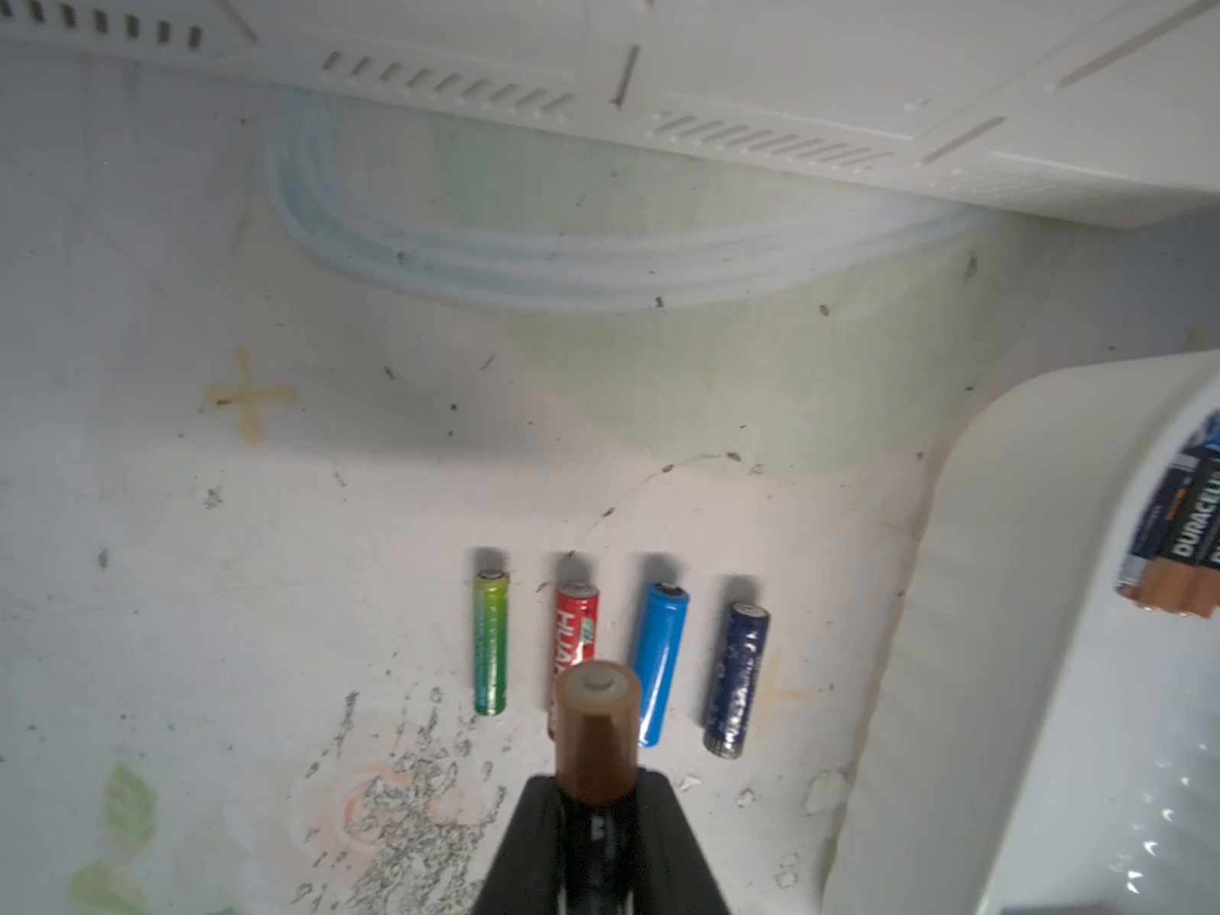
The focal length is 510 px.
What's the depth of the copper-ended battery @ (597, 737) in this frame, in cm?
8.0 cm

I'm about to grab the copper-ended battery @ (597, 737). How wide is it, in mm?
14 mm

